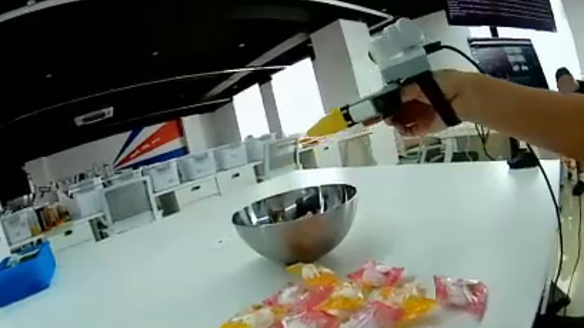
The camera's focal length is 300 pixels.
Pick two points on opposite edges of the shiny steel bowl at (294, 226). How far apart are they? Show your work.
Real span: about 15.9 cm
Edges: (240, 234), (353, 218)
Span in pixels = sqrt((353 - 240)^2 + (234 - 218)^2) = 114 px
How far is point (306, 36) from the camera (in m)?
4.659
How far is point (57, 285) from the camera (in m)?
0.553
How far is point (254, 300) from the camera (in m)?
0.374
